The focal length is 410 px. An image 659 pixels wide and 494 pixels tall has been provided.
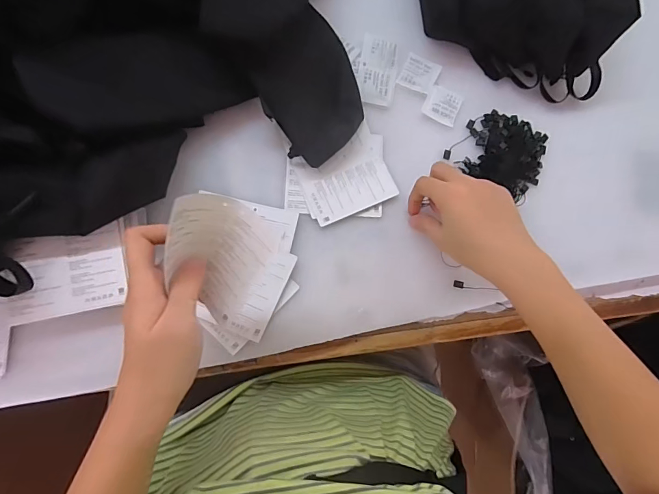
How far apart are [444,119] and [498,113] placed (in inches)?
2.51

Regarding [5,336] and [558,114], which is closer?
[5,336]

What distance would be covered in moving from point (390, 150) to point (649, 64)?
1.133ft

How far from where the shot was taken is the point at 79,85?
0.357 metres

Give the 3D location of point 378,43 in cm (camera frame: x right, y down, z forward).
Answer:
(5.4, -22.1, 44.3)

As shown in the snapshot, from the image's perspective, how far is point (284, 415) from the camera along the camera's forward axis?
0.372 m

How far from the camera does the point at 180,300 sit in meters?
0.281

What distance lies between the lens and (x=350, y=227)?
42.4 centimetres

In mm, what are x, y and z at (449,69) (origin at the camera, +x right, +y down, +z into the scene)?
(134, -197, 444)

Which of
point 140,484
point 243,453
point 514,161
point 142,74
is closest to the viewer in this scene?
point 140,484

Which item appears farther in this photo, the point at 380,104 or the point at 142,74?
the point at 380,104

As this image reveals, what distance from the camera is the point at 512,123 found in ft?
1.434

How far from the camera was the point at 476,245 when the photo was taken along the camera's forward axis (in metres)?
0.338

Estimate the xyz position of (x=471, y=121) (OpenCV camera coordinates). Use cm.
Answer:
(15.7, -13.9, 44.0)

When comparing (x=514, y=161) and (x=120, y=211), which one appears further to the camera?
(x=514, y=161)

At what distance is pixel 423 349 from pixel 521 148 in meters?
0.276

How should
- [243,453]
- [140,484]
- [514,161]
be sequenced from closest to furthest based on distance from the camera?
[140,484] < [243,453] < [514,161]

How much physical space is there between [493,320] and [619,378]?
13.8cm

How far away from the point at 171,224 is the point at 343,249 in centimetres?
19.2

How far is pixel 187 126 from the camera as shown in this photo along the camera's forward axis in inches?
16.06

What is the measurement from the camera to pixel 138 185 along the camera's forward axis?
36.6 cm

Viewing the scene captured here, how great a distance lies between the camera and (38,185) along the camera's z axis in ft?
1.151

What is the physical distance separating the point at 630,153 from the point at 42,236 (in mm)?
617
